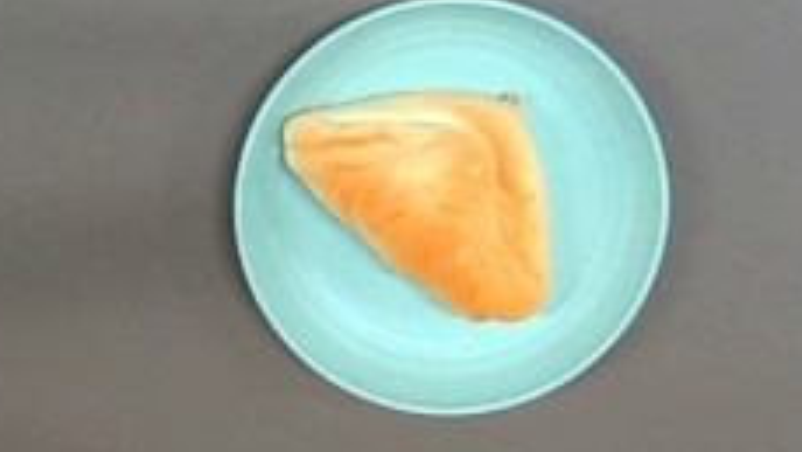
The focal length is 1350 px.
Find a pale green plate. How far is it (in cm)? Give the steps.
Pixel: (351, 320)
Opposite edges: (236, 204), (667, 204)
Size in pixels = 667 − 236 = 431 px
Physical size ≈ 20.1 cm
Depth = focal length × physical size / size in pixels = 1350 × 20.1 / 431 = 63.0 cm
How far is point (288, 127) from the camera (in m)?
0.616
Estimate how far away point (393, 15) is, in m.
0.619
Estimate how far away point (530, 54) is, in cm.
62.3
